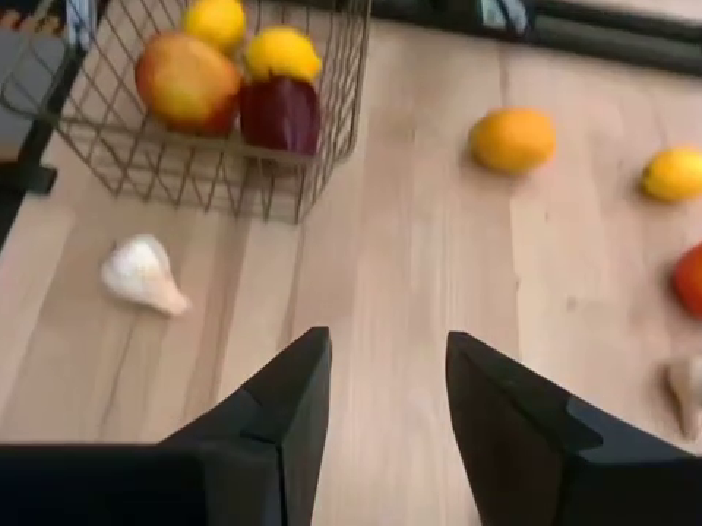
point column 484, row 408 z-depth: 8.2 cm
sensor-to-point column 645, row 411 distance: 38.4 cm
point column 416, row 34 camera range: 53.9 cm
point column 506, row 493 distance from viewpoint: 7.5 cm
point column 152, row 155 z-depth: 42.3 cm
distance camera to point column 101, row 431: 32.3 cm
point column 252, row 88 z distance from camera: 39.1 cm
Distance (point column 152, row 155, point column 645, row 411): 47.4 cm
